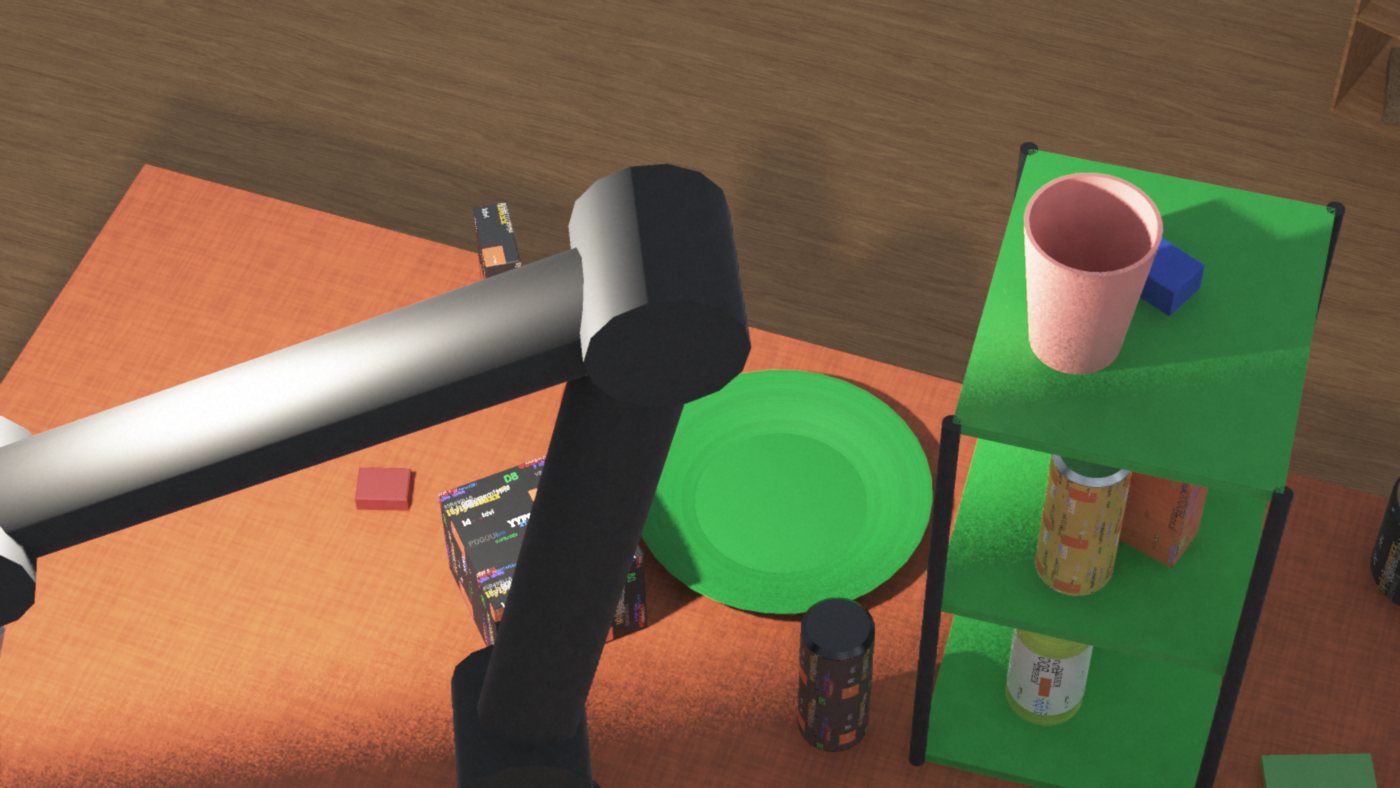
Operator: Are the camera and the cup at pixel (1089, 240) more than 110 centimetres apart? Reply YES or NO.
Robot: YES
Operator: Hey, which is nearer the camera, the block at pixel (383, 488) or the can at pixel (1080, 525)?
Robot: The can
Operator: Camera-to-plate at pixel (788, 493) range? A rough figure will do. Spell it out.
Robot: Two hundred fifteen centimetres
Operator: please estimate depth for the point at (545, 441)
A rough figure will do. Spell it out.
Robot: Two hundred nineteen centimetres
